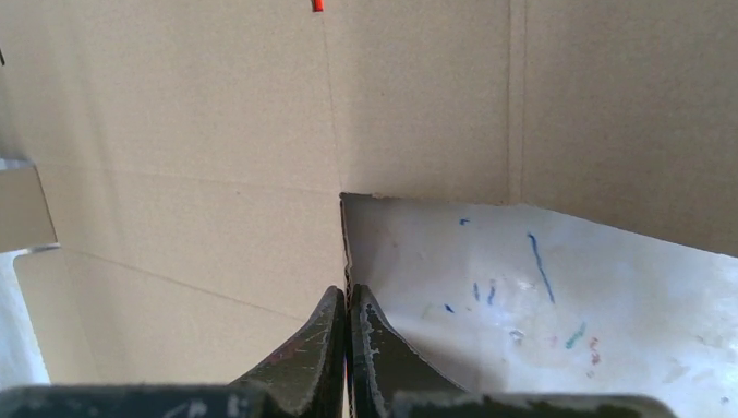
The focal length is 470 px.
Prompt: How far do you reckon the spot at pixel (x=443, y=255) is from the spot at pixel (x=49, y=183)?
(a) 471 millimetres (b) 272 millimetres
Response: (b) 272 millimetres

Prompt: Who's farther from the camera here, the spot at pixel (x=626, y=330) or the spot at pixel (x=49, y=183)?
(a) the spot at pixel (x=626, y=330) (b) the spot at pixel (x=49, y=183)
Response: (b) the spot at pixel (x=49, y=183)

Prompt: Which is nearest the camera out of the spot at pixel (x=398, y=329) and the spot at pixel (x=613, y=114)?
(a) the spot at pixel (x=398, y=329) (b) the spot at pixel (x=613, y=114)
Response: (b) the spot at pixel (x=613, y=114)

